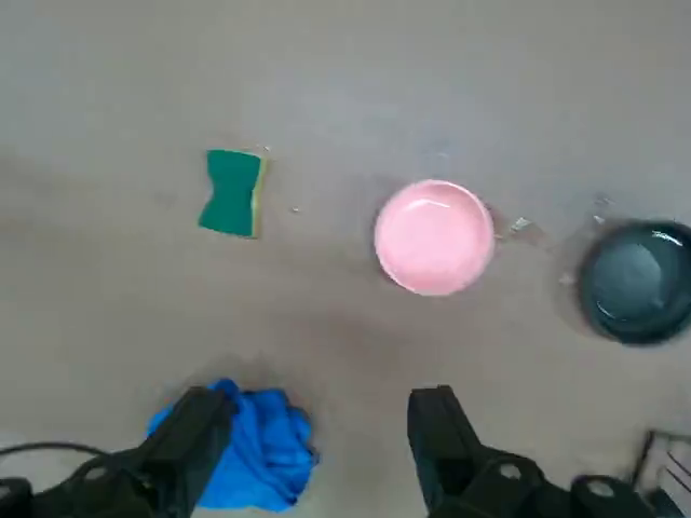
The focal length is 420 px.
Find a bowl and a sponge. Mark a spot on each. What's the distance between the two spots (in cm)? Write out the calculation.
Bowl: pixel (434, 236), depth ≈ 52.5 cm
Sponge: pixel (232, 193), depth ≈ 52.5 cm
Offset in the image plane ≈ 25.9 cm
Depth offset = 52.5 - 52.5 = 0.0 cm
Straight-line distance = √(offset in the image plane² + depth offset²) = √(25.9² + 0.0²) = 25.9 cm
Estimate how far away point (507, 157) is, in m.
0.521
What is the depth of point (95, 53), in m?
0.514
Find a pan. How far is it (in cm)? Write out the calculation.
Position in the image: (637, 281)
Edge pixels: (633, 221), (633, 344)
Span in pixels = 344 - 221 = 123 px
Real span ≈ 16.1 cm
Depth = focal length × real span / span in pixels = 420 × 16.1 / 123 = 55.0 cm
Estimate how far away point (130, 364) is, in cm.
59.4
